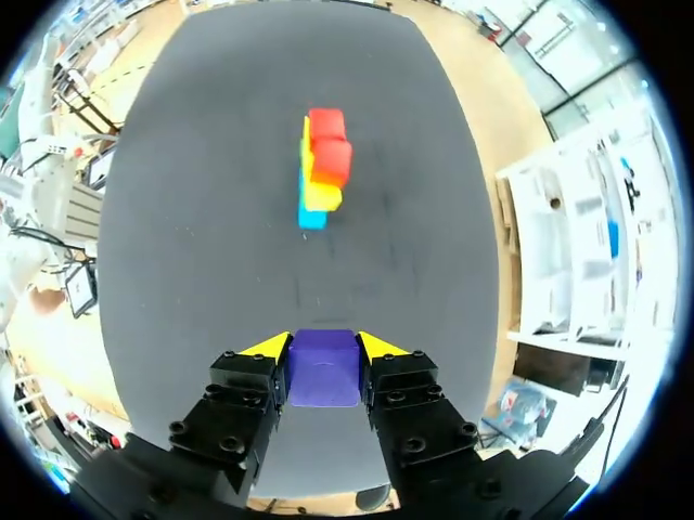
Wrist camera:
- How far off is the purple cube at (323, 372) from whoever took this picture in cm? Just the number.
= 9.5
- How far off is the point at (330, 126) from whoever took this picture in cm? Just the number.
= 17.2
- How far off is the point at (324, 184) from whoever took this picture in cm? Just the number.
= 19.2
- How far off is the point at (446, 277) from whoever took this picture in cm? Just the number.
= 30.9
